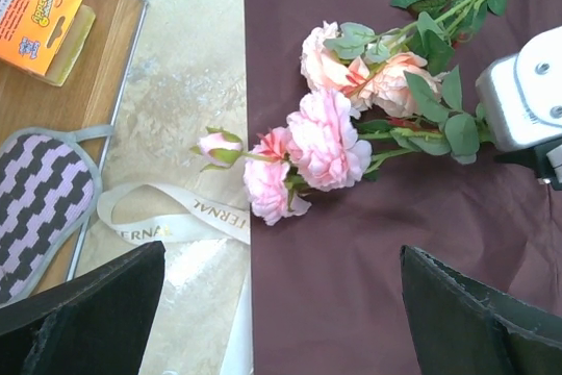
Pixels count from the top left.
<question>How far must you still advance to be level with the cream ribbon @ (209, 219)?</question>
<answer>133 mm</answer>
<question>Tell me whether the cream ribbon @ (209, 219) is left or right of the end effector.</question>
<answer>left</answer>
